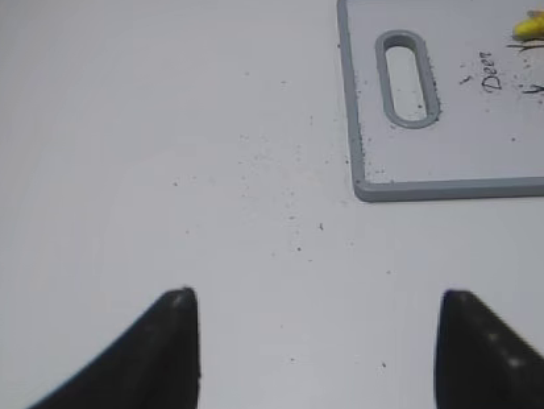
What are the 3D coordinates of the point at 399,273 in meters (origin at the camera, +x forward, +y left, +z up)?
(0.394, -0.078, -0.042)

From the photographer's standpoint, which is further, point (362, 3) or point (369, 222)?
point (362, 3)

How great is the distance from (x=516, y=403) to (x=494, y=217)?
352 mm

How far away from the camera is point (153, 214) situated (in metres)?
0.44

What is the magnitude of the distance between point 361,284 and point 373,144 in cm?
11.2

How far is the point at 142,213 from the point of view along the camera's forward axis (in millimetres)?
438

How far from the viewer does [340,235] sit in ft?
1.36

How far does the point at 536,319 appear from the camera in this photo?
36.9cm

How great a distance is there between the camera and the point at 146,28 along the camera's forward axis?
0.56m

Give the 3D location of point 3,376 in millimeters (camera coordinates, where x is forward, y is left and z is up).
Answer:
(376, 148, -95)

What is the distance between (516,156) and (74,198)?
1.000ft

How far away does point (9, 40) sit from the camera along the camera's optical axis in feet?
1.85

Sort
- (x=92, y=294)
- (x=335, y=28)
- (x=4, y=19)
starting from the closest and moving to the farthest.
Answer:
1. (x=92, y=294)
2. (x=335, y=28)
3. (x=4, y=19)

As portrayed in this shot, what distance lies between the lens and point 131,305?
0.40 meters

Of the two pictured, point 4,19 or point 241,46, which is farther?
point 4,19

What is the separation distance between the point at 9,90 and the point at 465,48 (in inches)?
14.39

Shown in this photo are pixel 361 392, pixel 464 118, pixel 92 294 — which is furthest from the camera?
pixel 464 118

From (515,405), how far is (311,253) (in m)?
0.33

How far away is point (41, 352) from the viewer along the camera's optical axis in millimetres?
382

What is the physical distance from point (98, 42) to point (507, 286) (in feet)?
1.26

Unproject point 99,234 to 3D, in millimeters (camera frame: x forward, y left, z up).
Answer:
(430, 112, -19)

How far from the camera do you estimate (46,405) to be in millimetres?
83
